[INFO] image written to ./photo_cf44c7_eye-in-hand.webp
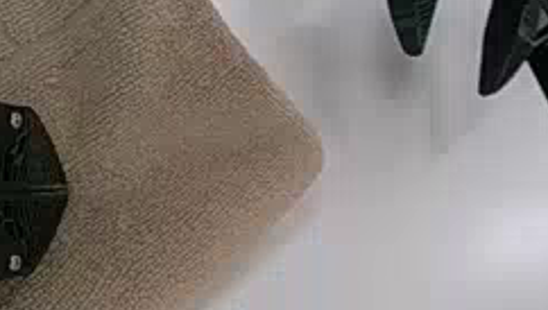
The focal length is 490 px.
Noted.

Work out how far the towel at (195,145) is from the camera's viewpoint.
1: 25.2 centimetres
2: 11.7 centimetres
1: 25.2 centimetres
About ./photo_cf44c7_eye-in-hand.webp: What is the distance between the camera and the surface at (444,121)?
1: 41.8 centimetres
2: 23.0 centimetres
1: 41.8 centimetres
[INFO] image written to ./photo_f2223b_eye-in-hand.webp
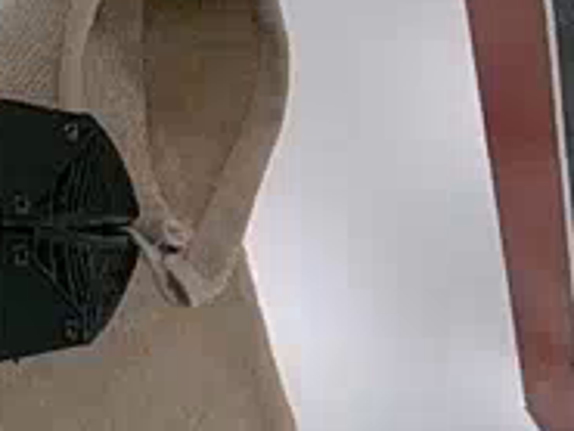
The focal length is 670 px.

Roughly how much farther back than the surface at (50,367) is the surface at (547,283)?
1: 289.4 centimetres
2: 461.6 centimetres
1: 289.4 centimetres
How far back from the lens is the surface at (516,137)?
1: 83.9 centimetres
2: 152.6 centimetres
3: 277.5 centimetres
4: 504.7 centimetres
3: 277.5 centimetres
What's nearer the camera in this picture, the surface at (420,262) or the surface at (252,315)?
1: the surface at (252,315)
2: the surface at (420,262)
1: the surface at (252,315)
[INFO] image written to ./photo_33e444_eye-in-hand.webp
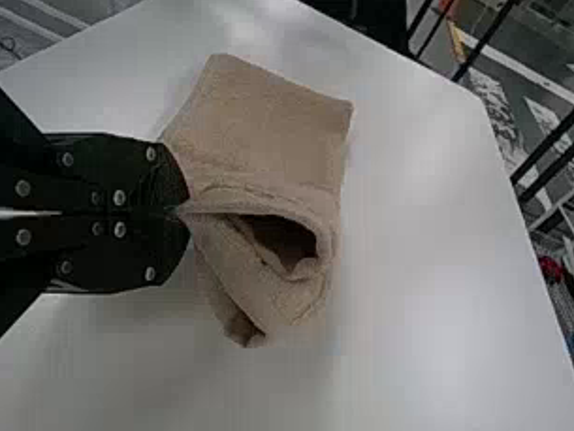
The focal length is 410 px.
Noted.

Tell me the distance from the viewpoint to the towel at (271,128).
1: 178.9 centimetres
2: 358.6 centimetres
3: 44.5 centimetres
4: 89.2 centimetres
3: 44.5 centimetres
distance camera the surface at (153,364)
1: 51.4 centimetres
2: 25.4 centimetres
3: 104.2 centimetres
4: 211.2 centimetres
2: 25.4 centimetres
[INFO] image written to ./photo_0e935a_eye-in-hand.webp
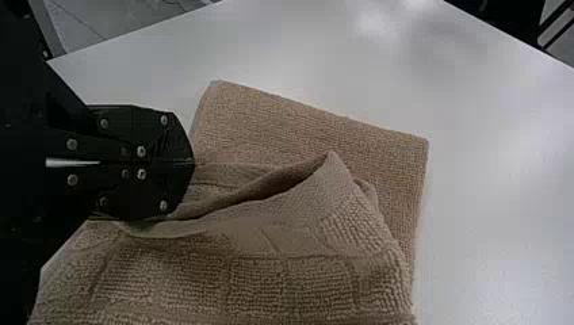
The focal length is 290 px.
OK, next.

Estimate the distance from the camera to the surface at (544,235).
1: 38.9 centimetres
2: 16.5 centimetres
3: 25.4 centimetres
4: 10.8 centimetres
3: 25.4 centimetres
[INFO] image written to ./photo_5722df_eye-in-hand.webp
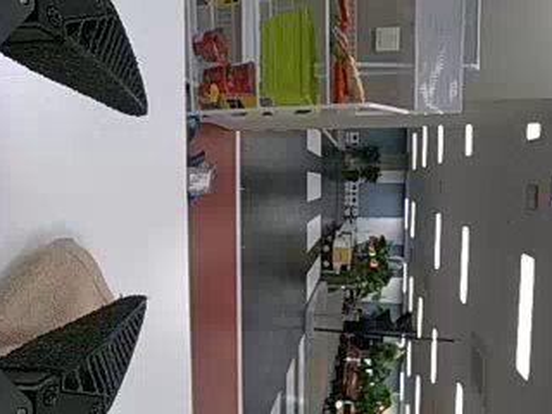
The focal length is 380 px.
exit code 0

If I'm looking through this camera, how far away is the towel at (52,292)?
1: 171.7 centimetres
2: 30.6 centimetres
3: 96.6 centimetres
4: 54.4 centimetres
2: 30.6 centimetres
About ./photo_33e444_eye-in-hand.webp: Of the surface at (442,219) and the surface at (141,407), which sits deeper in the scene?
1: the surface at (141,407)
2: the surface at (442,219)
2: the surface at (442,219)
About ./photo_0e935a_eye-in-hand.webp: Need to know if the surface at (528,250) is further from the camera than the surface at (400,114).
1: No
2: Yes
1: No
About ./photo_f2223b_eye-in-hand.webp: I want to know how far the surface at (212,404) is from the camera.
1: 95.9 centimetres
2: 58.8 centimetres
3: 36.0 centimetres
3: 36.0 centimetres
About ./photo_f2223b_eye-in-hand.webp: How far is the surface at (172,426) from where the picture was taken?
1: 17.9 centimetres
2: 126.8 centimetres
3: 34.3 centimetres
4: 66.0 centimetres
3: 34.3 centimetres
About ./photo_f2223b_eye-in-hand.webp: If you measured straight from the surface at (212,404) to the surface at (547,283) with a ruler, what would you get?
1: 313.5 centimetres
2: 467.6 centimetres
1: 313.5 centimetres
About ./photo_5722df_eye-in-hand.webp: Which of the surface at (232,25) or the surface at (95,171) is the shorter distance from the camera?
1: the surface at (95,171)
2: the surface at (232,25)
1: the surface at (95,171)
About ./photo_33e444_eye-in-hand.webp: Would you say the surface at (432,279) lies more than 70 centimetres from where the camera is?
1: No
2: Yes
1: No
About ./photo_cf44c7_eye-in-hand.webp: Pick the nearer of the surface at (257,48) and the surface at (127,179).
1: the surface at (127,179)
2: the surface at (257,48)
1: the surface at (127,179)
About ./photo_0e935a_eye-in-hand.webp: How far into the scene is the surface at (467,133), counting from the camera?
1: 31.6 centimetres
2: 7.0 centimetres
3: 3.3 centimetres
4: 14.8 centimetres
1: 31.6 centimetres
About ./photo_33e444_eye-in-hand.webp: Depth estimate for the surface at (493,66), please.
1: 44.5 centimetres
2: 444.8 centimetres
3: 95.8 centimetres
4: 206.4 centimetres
2: 444.8 centimetres
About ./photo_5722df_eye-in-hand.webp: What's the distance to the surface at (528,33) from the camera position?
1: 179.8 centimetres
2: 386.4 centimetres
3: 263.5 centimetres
1: 179.8 centimetres
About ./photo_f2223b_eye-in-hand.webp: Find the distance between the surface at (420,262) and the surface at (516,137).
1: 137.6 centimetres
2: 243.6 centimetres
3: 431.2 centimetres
2: 243.6 centimetres
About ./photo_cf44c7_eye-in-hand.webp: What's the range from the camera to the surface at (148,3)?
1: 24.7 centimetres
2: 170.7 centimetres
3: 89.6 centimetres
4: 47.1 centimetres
1: 24.7 centimetres
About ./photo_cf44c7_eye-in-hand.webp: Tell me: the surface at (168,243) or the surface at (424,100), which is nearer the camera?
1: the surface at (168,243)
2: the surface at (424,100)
1: the surface at (168,243)
